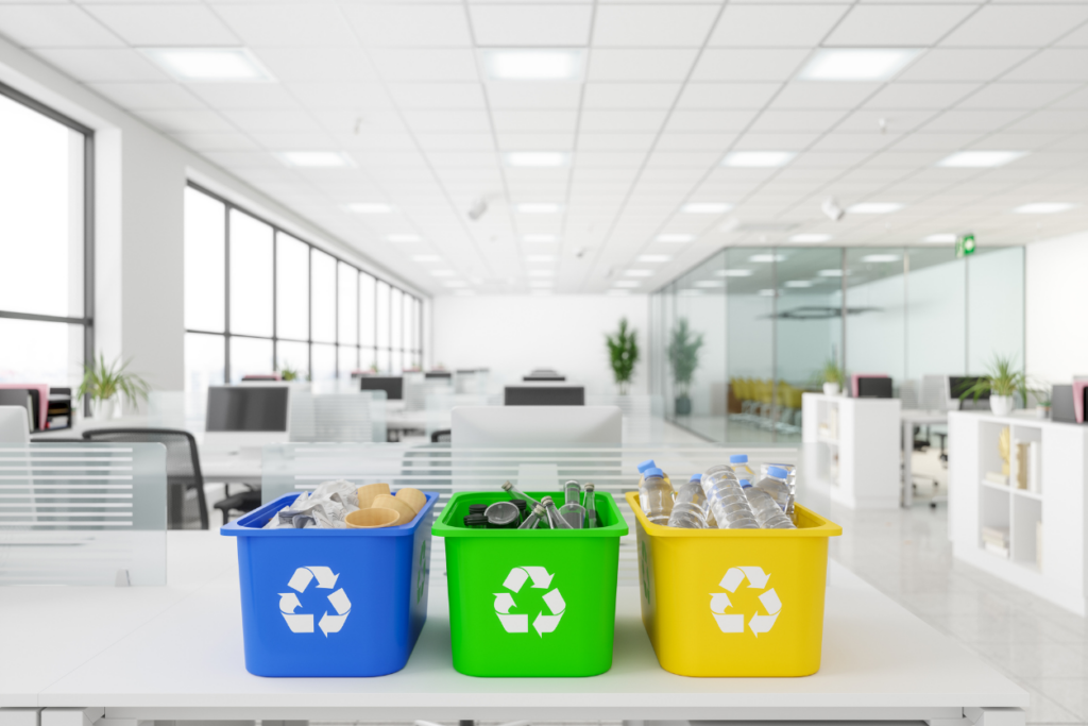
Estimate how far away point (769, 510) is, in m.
1.05
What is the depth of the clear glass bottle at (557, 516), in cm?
103.0
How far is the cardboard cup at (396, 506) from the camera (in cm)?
106.3
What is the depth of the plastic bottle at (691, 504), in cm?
104.7
